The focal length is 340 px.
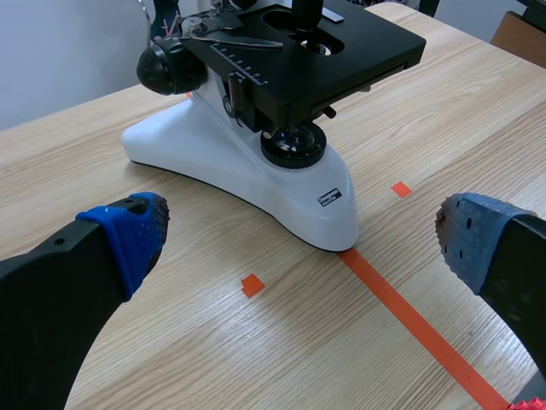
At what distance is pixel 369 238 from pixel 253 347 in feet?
0.542

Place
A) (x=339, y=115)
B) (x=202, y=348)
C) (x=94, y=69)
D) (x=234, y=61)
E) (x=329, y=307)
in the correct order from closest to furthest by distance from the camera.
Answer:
1. (x=234, y=61)
2. (x=202, y=348)
3. (x=329, y=307)
4. (x=339, y=115)
5. (x=94, y=69)

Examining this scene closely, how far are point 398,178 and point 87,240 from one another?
39.4 centimetres

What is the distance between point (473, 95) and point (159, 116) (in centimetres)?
47.9

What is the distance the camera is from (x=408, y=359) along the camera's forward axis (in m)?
0.287

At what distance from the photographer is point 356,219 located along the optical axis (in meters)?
0.337

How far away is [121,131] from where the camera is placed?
0.462 meters

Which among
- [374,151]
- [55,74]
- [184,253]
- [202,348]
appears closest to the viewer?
[202,348]

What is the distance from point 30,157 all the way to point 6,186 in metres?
0.051

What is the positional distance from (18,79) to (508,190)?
4.209ft

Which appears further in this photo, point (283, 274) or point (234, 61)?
point (283, 274)

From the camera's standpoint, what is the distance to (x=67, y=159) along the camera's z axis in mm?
428

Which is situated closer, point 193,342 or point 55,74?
point 193,342

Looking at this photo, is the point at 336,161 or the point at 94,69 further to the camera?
the point at 94,69

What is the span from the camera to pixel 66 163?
0.423 m

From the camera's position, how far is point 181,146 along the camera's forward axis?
0.372m

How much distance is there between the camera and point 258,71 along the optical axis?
0.756ft

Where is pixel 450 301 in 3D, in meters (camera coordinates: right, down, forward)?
(0.166, 0.087, 0.319)

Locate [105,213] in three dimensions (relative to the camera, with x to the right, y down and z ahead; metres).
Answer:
(-0.045, 0.001, 0.088)

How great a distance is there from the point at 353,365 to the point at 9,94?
1.219 meters

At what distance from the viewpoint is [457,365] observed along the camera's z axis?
0.931ft

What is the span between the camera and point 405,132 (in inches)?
18.55

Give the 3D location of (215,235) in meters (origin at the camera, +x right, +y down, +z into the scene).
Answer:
(-0.065, 0.026, 0.360)
